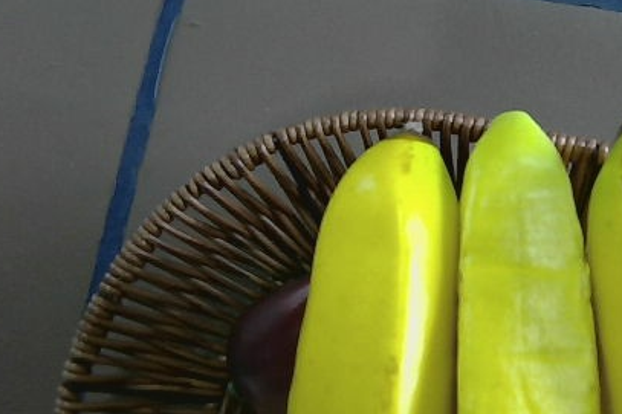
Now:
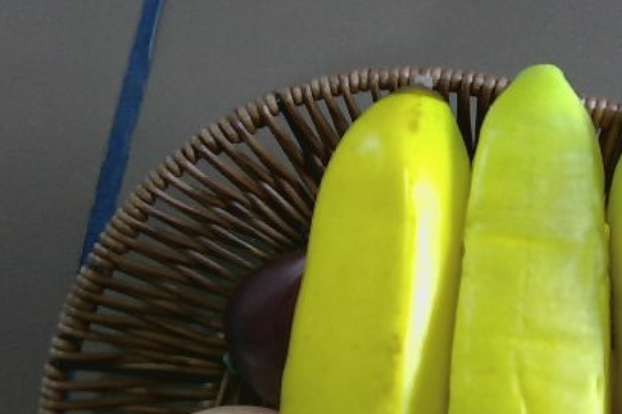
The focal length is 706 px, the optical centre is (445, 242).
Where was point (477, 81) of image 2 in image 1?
[457, 120]
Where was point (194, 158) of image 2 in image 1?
[197, 193]
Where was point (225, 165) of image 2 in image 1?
[226, 200]
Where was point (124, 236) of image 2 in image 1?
[132, 265]
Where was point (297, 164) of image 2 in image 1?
[292, 197]
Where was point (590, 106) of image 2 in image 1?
[560, 143]
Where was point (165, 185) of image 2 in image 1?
[170, 218]
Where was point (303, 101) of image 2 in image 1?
[297, 140]
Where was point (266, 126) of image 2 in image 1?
[264, 163]
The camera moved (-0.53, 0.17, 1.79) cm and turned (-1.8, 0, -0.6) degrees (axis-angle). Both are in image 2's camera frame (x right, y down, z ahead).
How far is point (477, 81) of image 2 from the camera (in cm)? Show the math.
Same point in image 1: (457, 120)
Lens distortion: small
Corrected for the turn = (457, 120) rotated by (1.8, 0, 0.6) degrees = (458, 97)
Shift in x = 458 - 477 = -19 px
Pixels from centre = 458 - 445 = 13 px
Depth = (focal length × move right - pixels from centre × move ahead) / shift = (706 × (-0.53) - 13 × 1.79) / (-19) = (-374.18 - 23.27) / (-19) = -397.45 / (-19) = 20.9 cm
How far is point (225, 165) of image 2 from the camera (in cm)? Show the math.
Same point in image 1: (226, 200)
Lens distortion: small
Corrected for the turn = (226, 200) rotated by (1.8, 0, 0.6) degrees = (226, 175)
Shift in y = 175 - 165 = 10 px
Pixels from centre = 175 - 242 = -67 px
Depth = (focal length × move down - pixels from centre × move ahead) / shift = (706 × 0.17 - (-67) × 1.79) / 10 = (120.02 - (-119.93)) / 10 = 239.95 / 10 = 24.0 cm
